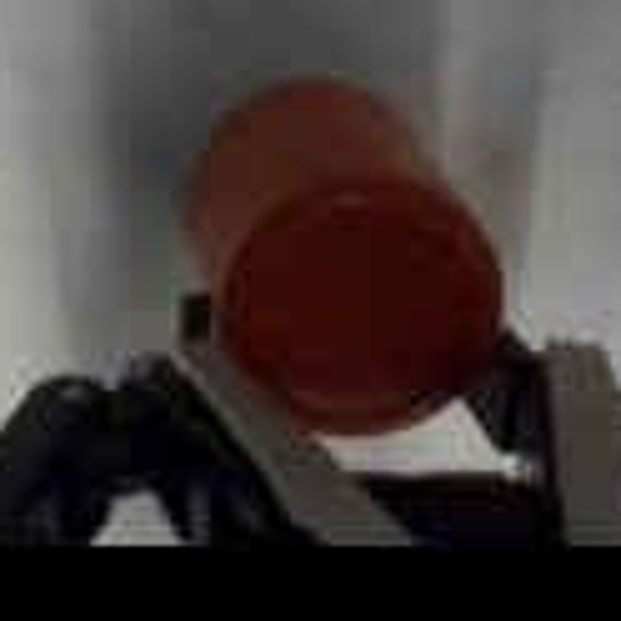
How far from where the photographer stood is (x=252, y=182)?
0.419 ft

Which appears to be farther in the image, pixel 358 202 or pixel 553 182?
pixel 553 182

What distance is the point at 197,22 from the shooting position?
0.541ft

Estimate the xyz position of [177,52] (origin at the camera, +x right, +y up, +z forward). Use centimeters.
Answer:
(-3.8, 7.6, 16.8)

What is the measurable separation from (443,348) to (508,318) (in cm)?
9.7

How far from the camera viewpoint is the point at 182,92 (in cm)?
17.2

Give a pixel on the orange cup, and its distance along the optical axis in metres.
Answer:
(338, 257), 0.117 metres

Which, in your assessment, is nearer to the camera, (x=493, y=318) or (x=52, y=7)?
(x=493, y=318)

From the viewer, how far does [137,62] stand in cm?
16.7

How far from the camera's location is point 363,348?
126 mm

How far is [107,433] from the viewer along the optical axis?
0.10 metres

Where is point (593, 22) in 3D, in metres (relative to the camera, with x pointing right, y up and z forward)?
(0.081, 0.084, 0.181)

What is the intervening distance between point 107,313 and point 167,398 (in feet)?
0.34

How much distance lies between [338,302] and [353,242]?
0.01 meters

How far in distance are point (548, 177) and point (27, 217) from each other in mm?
165

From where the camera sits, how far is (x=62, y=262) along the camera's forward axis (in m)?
0.19

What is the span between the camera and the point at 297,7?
0.549 feet

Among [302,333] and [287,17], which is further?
[287,17]
